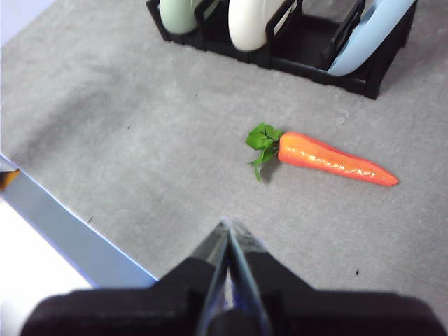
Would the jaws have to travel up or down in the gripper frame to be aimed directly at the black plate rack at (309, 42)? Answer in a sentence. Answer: In gripper coordinates, pointing straight at the black plate rack at (309, 42) requires the gripper to move up.
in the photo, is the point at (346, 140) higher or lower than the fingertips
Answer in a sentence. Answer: In the photo, the point at (346, 140) appears higher than the fingertips.
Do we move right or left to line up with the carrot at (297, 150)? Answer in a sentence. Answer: From the hand's current position, the carrot at (297, 150) is to the right.
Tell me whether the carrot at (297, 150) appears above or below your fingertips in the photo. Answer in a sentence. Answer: The carrot at (297, 150) appears above the fingertips in the photo.
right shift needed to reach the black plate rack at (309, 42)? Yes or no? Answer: yes
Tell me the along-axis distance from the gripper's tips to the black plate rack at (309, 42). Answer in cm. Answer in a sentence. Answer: The fingertips would draw even with the black plate rack at (309, 42) after a forward move of 42.4 cm.
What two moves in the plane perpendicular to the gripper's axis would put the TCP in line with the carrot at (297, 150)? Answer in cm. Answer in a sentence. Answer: The alignment correction needed for the carrot at (297, 150) in the gripper's own frame is 8.4 cm to the right and 4.7 cm down.
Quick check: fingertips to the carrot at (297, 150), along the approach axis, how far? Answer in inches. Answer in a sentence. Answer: Only counting the approach direction, the carrot at (297, 150) is forward of the fingertip plane by 9.8 in.
